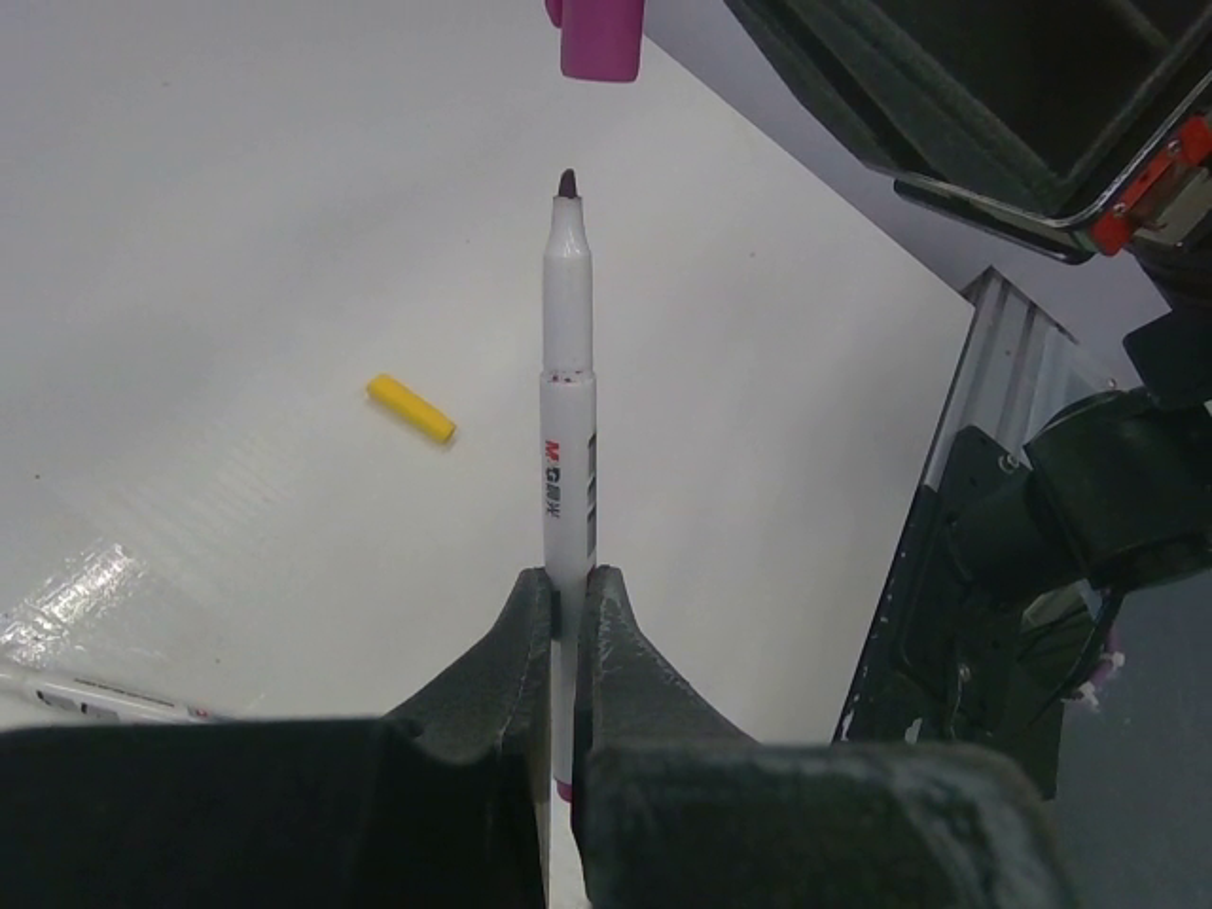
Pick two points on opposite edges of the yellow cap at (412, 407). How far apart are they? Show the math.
True size ≈ 4.2 cm
Opposite edges: (372, 381), (451, 433)
Size in pixels = √((451 - 372)² + (433 - 381)²) = 95 px
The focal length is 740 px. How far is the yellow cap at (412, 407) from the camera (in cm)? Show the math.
Distance from the camera = focal length · true size / size in pixels = 740 · 4.2 / 95 = 32.7 cm
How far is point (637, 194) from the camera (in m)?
0.478
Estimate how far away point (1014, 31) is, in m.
0.098
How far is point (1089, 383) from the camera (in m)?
0.611
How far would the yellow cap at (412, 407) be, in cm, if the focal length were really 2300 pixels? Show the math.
Distance from the camera = focal length · true size / size in pixels = 2300 · 4.2 / 95 = 101.7 cm
